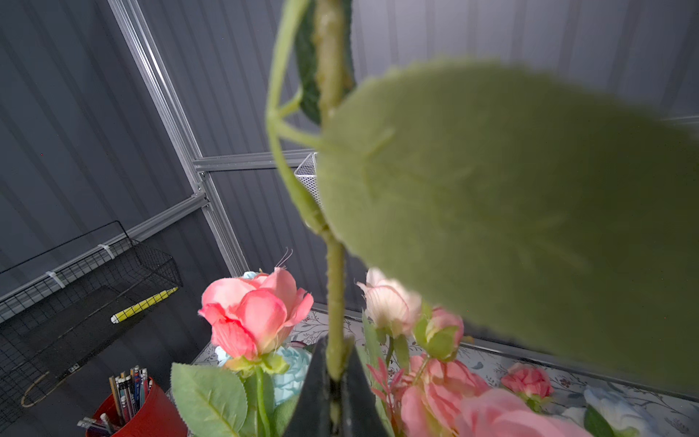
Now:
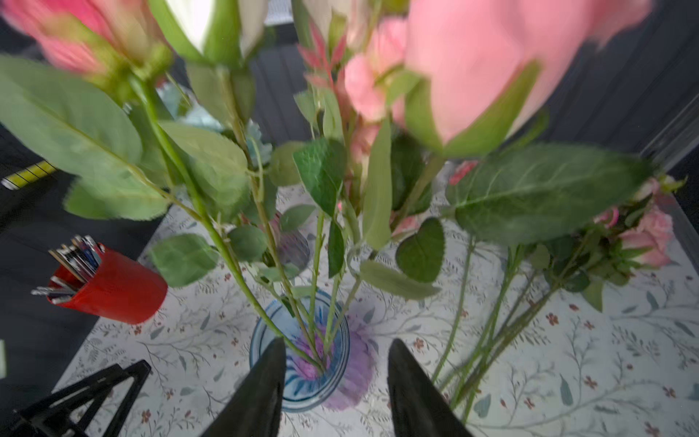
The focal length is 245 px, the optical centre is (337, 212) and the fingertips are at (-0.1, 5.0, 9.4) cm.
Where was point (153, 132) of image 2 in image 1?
[256, 396]
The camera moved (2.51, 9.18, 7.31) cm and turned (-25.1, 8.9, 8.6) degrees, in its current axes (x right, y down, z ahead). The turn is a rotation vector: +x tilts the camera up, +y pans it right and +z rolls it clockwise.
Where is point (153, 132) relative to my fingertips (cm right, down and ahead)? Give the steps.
Same point in image 1: (256, 396)
Lens distortion: small, but non-square pixels can throw off triangulation
Estimated depth ≈ 13.5 cm
Right of the camera ≈ -10.1 cm
Down from the camera ≈ -4.1 cm
From the fingertips = (right, down, depth) − fingertips = (-10.1, -4.1, 13.5) − (-0.1, 5.0, 9.4) = (-10.0, -9.1, 4.1) cm
Is that point where the fingertips would close? no
